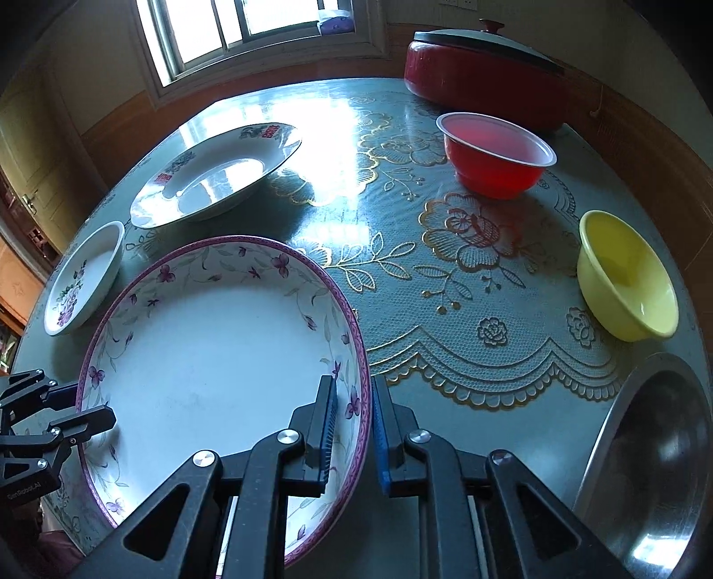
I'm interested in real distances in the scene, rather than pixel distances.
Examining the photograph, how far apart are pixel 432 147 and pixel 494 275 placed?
0.654ft

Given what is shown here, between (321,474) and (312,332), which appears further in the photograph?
(312,332)

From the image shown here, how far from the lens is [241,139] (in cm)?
27.7

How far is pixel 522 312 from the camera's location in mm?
157

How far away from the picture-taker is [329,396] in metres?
0.104

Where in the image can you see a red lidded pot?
(481, 71)

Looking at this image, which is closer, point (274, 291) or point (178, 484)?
point (178, 484)

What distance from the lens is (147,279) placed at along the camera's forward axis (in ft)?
0.540

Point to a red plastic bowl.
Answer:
(497, 153)

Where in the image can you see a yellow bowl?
[626,276]

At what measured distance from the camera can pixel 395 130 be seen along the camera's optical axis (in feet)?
1.006

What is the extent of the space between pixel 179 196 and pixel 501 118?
476 millimetres

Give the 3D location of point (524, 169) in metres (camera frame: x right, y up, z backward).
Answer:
(0.136, 0.112, -0.163)

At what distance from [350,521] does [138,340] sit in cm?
18.7

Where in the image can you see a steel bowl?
(655, 454)

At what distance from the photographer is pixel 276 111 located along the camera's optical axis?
413mm

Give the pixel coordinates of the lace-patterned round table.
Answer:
(445, 285)

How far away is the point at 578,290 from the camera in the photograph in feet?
0.526

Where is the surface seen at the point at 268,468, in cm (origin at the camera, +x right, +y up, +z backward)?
(-2.2, -4.3, -6.3)

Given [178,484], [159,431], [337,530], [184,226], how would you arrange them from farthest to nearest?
[184,226], [159,431], [337,530], [178,484]

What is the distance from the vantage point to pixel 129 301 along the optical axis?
0.160 metres
